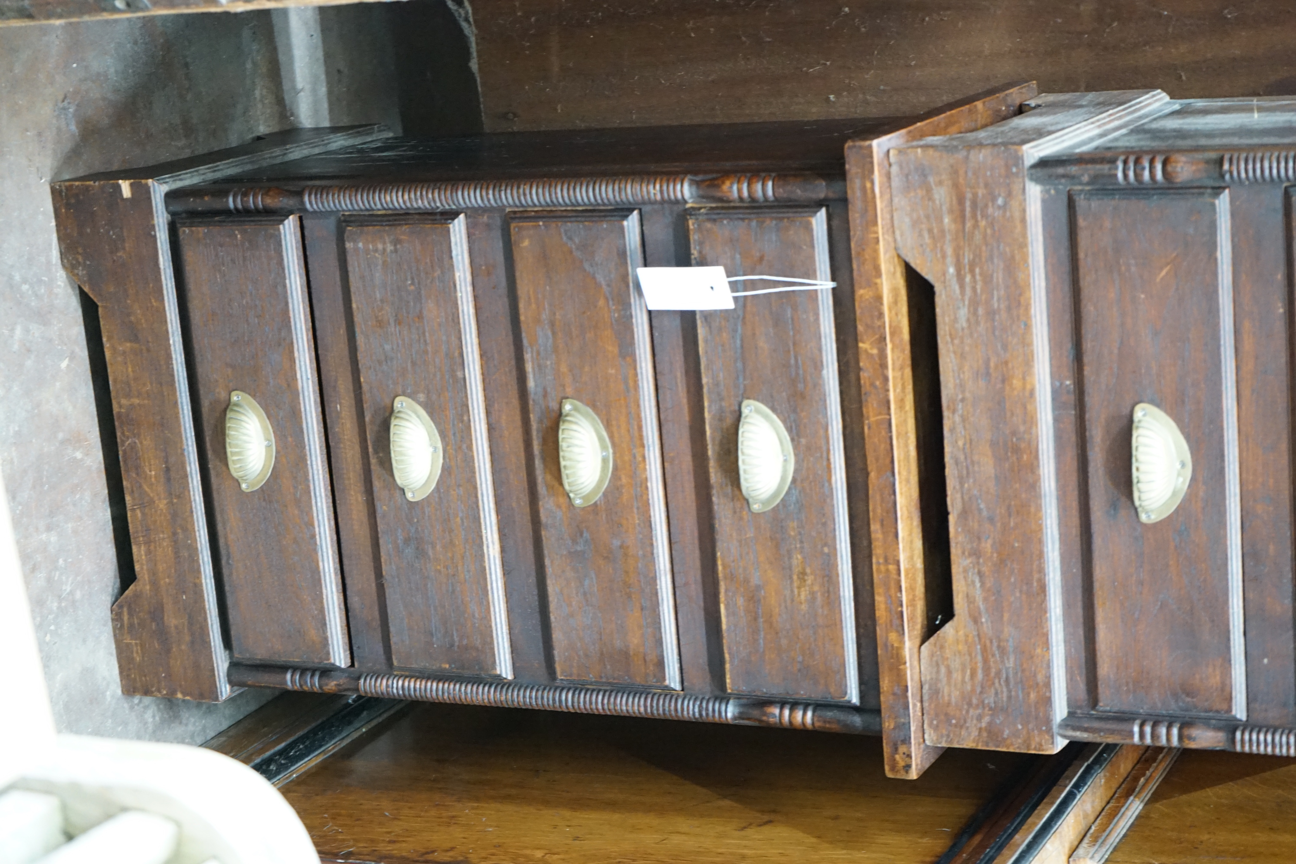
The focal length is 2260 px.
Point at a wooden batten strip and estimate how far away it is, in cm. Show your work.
Position in the image: (565, 700)
Edges: (228, 674), (876, 720)
Apparent size = sqrt((876 - 228)^2 + (720 - 674)^2) = 650 px
Real size: about 53.0 cm
Distance = focal length * real size / apparent size = 2260 * 53.0 / 650 = 184.3 cm
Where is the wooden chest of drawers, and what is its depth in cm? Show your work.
Position in the image: (528, 420)
Edges: (115, 381), (932, 459)
Apparent size = sqrt((932 - 115)^2 + (459 - 381)^2) = 821 px
Real size: about 65.8 cm
Distance = focal length * real size / apparent size = 2260 * 65.8 / 821 = 181.1 cm
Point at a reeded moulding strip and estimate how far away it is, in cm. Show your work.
Position in the image: (514, 195)
Edges: (171, 200), (845, 189)
Apparent size = sqrt((845 - 171)^2 + (200 - 189)^2) = 674 px
Real size: about 52.3 cm
Distance = focal length * real size / apparent size = 2260 * 52.3 / 674 = 175.4 cm
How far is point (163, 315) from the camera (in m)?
1.906
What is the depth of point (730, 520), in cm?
174.9
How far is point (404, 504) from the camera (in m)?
1.865
